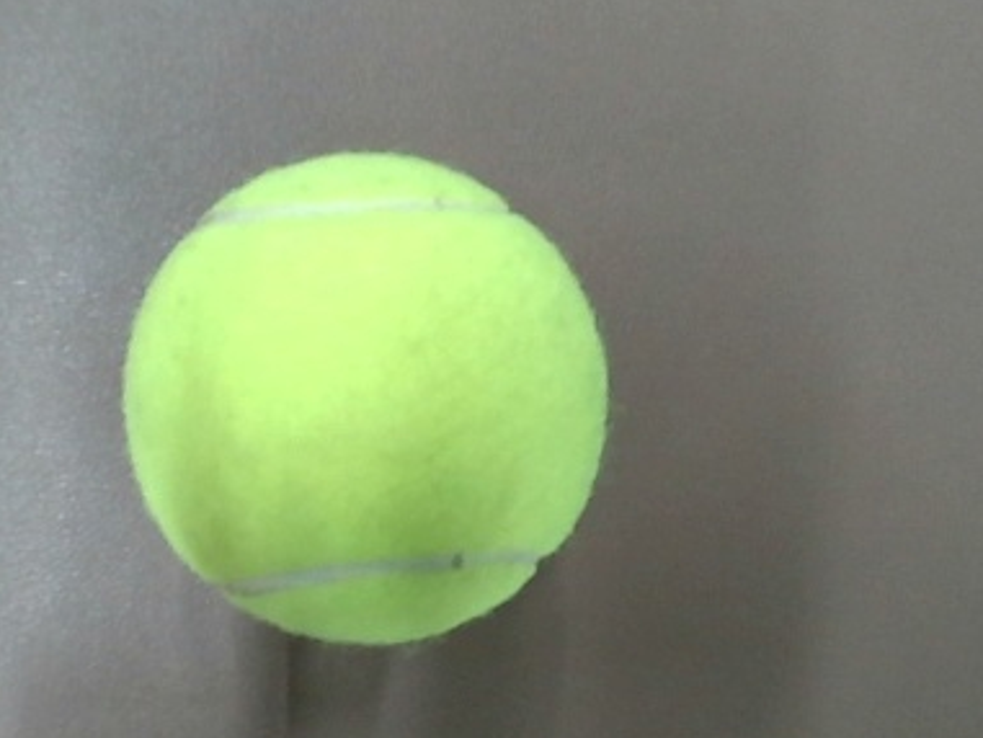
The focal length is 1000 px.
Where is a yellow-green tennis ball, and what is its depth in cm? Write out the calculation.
Pixel: (367, 362)
Edge pixels: (194, 570), (535, 229)
Apparent size = sqrt((535 - 194)^2 + (570 - 229)^2) = 482 px
Real size ≈ 5.9 cm
Depth = focal length * real size / apparent size = 1000 * 5.9 / 482 = 12.2 cm
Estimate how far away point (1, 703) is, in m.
0.158
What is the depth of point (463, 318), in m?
0.114
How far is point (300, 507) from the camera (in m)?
0.112
